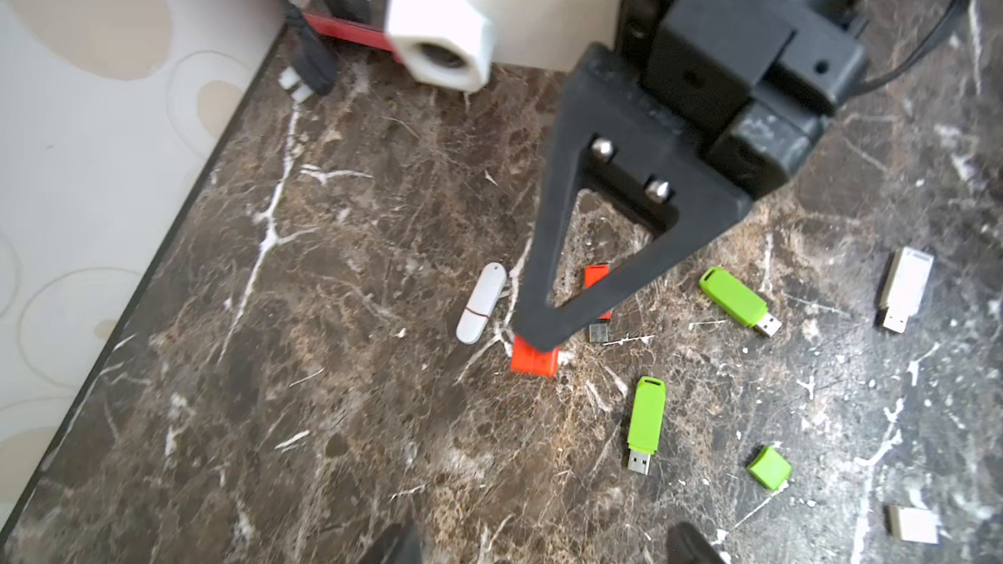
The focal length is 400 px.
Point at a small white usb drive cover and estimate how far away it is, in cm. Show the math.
Location: (491, 283)
Endpoints: (462, 342), (500, 264)
Size in the image = √((500 − 462)² + (342 − 264)²) = 87 px
Real size ≈ 6.0 cm
Distance = focal length × real size ÷ size in the image = 400 × 6.0 ÷ 87 = 27.6 cm
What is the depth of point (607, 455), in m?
0.256
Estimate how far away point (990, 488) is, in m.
0.225
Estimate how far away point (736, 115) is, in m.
0.104
